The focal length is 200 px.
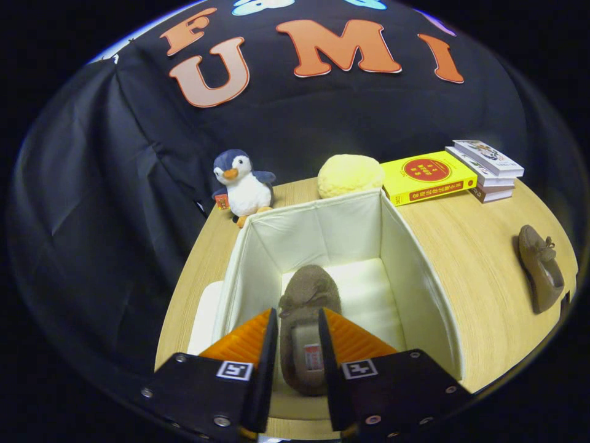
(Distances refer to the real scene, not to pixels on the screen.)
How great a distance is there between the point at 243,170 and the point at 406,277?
41.3 centimetres

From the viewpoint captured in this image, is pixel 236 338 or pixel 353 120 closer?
pixel 236 338

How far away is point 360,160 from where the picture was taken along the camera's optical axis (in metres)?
0.44

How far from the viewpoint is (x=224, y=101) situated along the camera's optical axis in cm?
54.9

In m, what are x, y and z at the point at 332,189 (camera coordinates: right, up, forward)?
(0.082, 0.083, 0.438)

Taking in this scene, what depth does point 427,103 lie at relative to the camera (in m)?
0.47

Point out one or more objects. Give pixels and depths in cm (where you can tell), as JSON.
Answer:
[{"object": "brown shoe", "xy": [306, 307]}, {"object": "wooden table", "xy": [471, 258]}, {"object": "open white storage box", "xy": [415, 277], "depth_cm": 17.5}]

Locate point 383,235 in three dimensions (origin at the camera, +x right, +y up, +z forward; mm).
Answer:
(133, -23, 284)

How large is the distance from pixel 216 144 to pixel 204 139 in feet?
0.18

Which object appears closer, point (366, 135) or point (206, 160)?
point (366, 135)

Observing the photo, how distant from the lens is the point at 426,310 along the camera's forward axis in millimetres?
145

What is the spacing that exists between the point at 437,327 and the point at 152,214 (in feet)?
2.96

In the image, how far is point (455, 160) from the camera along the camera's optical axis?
426mm

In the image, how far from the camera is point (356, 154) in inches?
25.90

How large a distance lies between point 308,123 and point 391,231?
0.53m

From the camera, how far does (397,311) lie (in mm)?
242

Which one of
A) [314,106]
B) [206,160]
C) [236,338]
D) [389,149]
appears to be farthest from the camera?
[206,160]

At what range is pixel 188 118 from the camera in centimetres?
59.6
